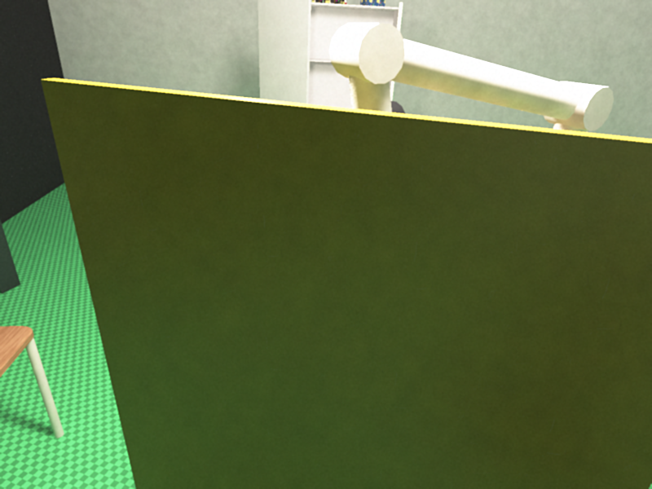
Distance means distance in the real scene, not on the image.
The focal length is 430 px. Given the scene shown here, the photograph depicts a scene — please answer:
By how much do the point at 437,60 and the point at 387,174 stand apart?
37.9 centimetres

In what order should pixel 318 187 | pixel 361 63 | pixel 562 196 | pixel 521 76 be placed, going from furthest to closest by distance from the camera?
pixel 521 76 → pixel 361 63 → pixel 318 187 → pixel 562 196

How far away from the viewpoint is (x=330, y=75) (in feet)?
8.950

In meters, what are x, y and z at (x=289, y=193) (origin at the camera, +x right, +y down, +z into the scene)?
(-0.042, -0.059, 0.490)

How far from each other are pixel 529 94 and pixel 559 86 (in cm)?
8.2

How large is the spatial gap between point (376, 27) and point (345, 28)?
74 mm

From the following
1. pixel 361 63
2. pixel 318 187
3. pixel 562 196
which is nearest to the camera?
pixel 562 196

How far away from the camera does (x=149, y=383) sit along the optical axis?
2.416 ft

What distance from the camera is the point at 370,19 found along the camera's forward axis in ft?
8.541

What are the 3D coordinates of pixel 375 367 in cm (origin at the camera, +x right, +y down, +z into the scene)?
(6.4, 15.8, 55.0)

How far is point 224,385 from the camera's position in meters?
0.670

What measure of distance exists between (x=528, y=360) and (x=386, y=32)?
50.3cm

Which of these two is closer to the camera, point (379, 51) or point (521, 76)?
point (379, 51)

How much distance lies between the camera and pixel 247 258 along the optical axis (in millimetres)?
551

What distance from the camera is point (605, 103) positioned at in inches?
33.90

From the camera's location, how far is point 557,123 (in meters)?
0.924

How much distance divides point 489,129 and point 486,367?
0.888ft

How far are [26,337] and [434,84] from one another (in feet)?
4.451

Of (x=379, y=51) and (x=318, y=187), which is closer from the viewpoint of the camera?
(x=318, y=187)

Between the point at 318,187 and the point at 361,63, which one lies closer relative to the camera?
the point at 318,187

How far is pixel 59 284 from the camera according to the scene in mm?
2400

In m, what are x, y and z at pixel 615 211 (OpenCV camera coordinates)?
(0.260, -0.030, 0.383)

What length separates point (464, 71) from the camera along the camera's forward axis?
0.737 meters
